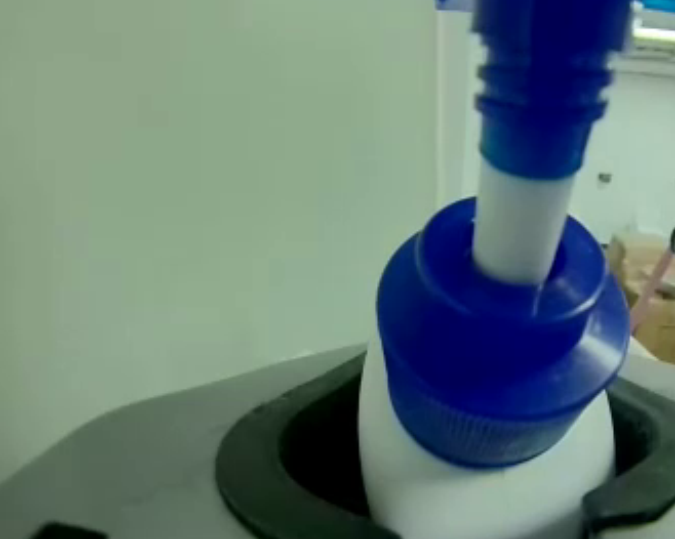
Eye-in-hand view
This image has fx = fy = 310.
please estimate depth for the surface at (x=191, y=369)
Answer:
521 millimetres
what depth is the surface at (x=341, y=31) at
Answer:
589 millimetres
How far away from the viewer does the surface at (x=241, y=240) sit?
Answer:
556 millimetres
What is the distance between the camera and the surface at (x=643, y=70)?
Answer:
1902 millimetres
